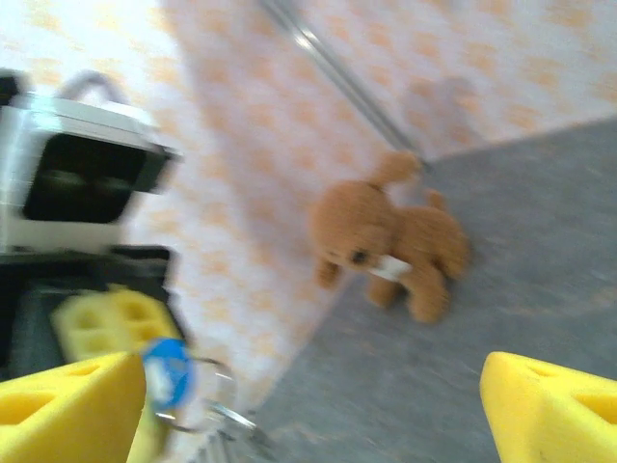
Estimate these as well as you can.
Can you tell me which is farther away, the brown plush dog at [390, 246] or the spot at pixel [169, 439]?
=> The brown plush dog at [390, 246]
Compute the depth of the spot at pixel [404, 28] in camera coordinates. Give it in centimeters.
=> About 63.4 cm
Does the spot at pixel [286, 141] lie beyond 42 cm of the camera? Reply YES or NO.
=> YES
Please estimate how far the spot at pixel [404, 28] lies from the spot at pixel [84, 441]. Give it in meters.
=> About 0.708 m
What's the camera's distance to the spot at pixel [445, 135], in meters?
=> About 0.777 m
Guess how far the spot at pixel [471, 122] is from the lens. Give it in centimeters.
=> About 70.1 cm
